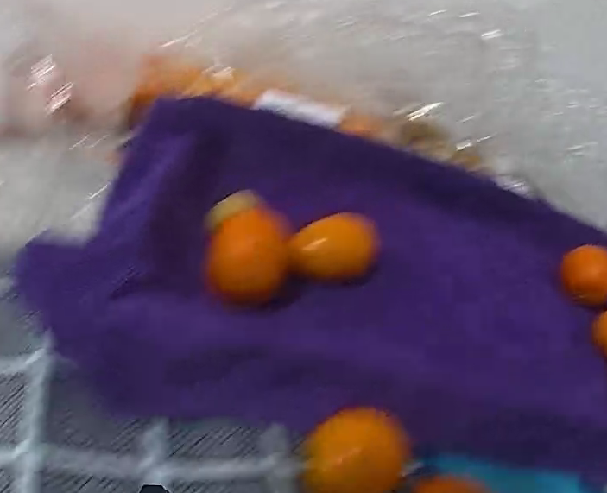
> Please compute the straight-line distance between the spot at 275,344 and the spot at 401,23.
A: 15.3 cm
B: 33.4 cm
B
> Which of the spot at 432,66 and the spot at 2,159 is at the front, depth-wise?
A: the spot at 2,159
B: the spot at 432,66
A
> If I'm looking through this camera, how far away is the spot at 490,477?
A: 32.3 cm
B: 19.4 cm
C: 7.0 cm
D: 11.7 cm
B
